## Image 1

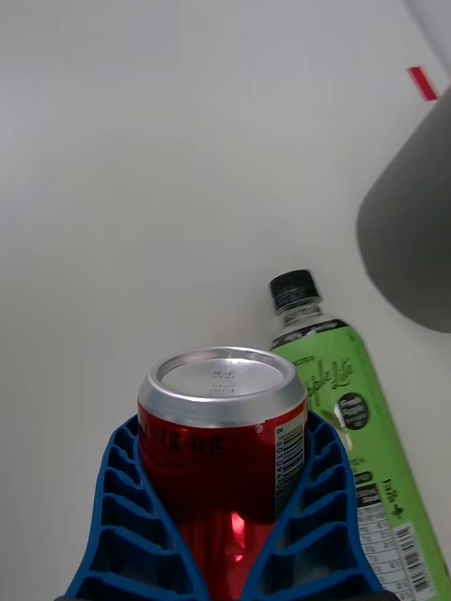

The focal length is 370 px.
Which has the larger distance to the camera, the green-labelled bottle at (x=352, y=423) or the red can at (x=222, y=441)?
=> green-labelled bottle
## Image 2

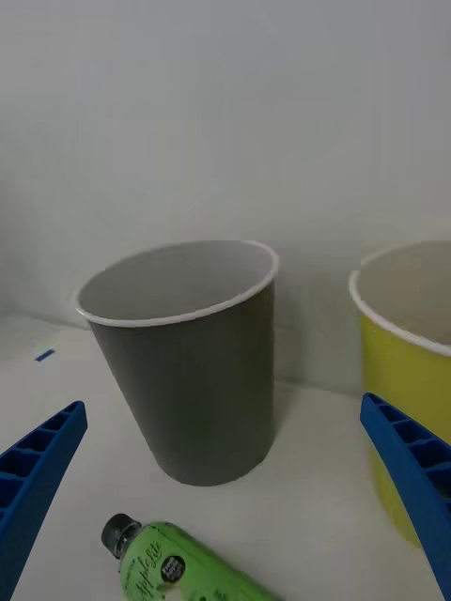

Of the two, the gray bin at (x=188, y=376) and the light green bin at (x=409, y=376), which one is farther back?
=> gray bin
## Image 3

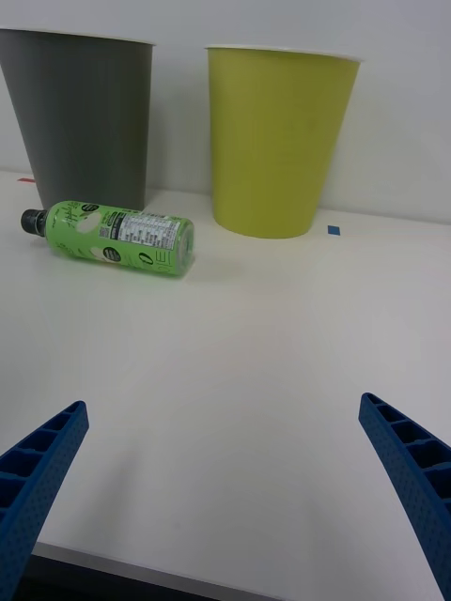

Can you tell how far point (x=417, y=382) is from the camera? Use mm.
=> 302
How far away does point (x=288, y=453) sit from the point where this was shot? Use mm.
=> 238
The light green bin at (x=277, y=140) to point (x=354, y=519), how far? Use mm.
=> 409
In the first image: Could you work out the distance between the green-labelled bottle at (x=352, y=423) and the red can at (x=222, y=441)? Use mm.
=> 130
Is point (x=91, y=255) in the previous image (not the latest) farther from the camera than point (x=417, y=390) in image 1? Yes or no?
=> yes
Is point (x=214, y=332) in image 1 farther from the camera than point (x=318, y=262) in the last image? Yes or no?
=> no
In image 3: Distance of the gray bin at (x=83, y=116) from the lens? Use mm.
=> 450
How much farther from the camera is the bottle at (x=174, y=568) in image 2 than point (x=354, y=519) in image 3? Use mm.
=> 71
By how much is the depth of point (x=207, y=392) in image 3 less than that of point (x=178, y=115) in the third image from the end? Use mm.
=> 48
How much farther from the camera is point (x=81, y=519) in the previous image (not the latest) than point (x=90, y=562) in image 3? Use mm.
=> 212
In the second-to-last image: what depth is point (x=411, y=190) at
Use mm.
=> 352
